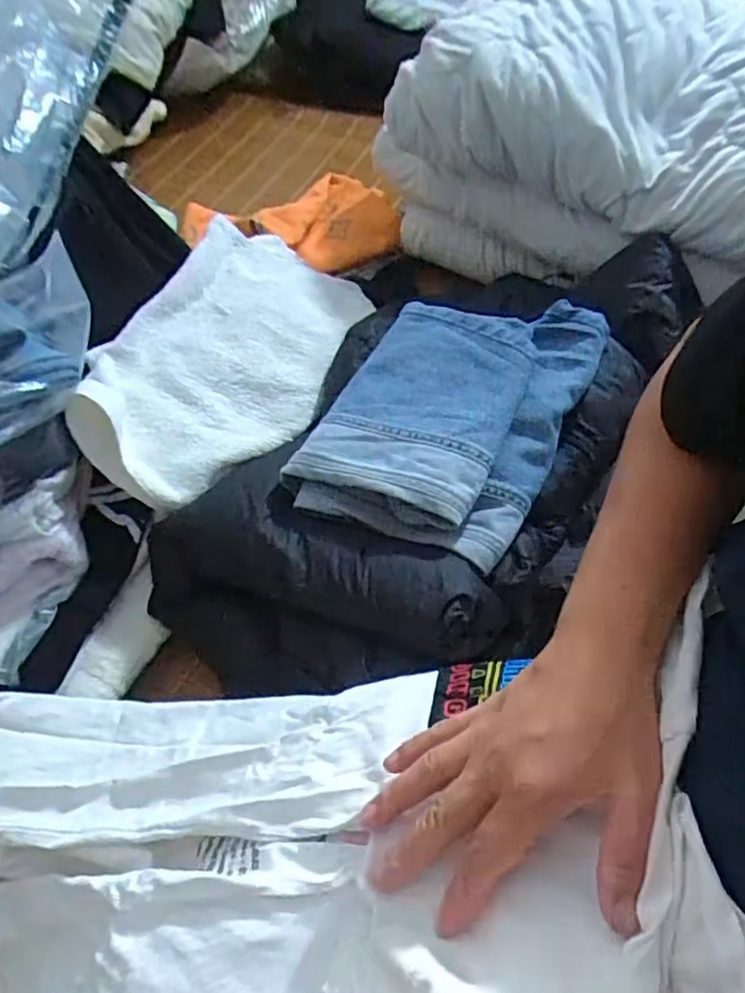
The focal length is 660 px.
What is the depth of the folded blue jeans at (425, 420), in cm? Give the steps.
Opposite edges: (566, 299), (447, 549)
Physical span: about 23.4 cm
Span in pixels = sqrt((566 - 447)^2 + (549 - 299)^2) = 277 px
Distance = focal length * physical span / span in pixels = 660 * 23.4 / 277 = 55.8 cm
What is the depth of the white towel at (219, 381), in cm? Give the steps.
Opposite edges: (311, 268), (111, 483)
Physical span: about 27.6 cm
Span in pixels = sqrt((311 - 111)^2 + (483 - 268)^2) = 294 px
Distance = focal length * physical span / span in pixels = 660 * 27.6 / 294 = 62.0 cm
